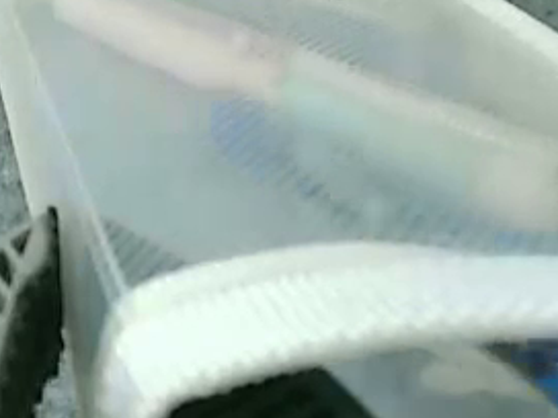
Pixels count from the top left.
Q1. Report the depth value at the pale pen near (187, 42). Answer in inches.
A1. About 9.6 inches.

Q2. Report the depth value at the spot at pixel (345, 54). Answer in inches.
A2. About 9.9 inches.

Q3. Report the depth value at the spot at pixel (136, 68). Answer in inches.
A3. About 9.3 inches.

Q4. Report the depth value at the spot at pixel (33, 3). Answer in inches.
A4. About 10.0 inches.

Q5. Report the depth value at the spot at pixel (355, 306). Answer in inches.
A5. About 4.4 inches.

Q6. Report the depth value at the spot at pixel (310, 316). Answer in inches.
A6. About 4.3 inches.

